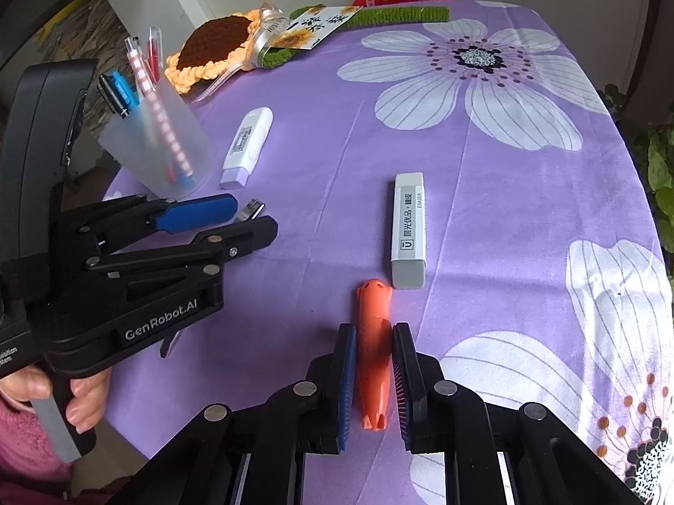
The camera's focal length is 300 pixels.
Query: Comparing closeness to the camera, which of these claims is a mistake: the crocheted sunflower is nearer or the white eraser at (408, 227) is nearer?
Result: The crocheted sunflower is nearer.
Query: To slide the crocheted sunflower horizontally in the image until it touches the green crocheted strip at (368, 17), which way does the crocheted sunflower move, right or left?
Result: Right.
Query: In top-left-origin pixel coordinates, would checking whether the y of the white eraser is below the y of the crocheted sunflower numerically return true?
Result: No.
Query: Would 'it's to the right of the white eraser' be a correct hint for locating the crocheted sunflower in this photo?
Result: No.
